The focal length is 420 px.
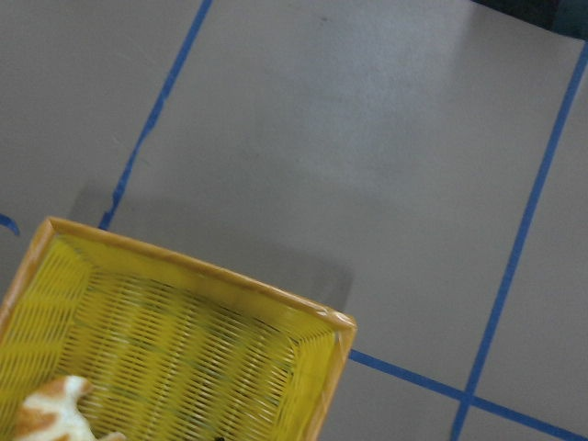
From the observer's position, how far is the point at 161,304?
410 mm

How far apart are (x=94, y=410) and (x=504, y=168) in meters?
0.472

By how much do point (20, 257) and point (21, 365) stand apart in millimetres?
112

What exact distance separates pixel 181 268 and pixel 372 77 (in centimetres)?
28.1

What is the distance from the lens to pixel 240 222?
0.434 meters

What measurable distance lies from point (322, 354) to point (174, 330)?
144mm

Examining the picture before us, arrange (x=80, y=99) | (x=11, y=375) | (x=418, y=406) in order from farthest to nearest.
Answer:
(x=80, y=99)
(x=418, y=406)
(x=11, y=375)

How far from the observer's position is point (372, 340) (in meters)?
0.424

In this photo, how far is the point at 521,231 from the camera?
0.441 metres

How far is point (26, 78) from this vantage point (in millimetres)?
446

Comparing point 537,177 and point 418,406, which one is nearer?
point 418,406

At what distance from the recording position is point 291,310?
0.367 meters

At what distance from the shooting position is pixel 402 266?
1.424ft

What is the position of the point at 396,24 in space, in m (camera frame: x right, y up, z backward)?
(0.111, 0.213, -0.464)

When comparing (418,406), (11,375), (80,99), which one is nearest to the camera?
(11,375)

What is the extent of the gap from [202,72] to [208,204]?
0.468ft

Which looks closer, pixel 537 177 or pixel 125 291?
pixel 125 291

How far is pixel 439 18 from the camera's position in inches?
18.38

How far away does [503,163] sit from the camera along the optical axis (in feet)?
1.476

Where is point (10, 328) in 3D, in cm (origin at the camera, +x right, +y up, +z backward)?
(-23.5, -9.1, -35.0)

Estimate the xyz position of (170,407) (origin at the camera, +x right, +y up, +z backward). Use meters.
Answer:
(-0.117, -0.178, -0.400)

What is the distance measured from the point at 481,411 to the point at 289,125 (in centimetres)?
34.8

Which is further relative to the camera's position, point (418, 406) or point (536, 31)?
point (536, 31)
